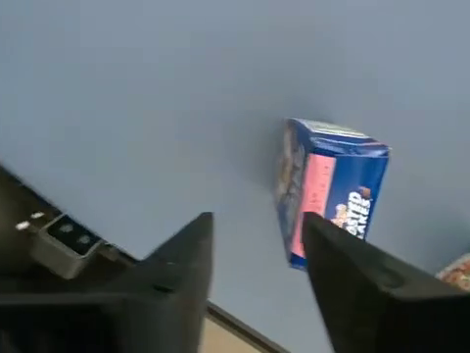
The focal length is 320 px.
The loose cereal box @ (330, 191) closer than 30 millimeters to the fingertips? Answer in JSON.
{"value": false}

